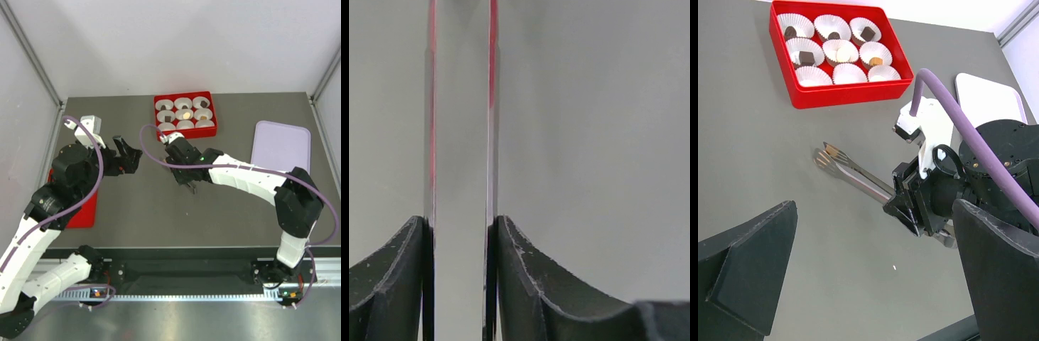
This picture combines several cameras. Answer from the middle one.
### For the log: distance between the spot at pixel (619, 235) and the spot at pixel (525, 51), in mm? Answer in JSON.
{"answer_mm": 132}

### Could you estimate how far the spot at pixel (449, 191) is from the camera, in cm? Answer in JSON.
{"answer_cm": 23.2}

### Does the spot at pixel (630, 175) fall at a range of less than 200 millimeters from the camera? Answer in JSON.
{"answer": false}

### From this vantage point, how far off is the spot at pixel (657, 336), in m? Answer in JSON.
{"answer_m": 0.034}

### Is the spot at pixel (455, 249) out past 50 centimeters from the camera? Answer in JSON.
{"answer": false}

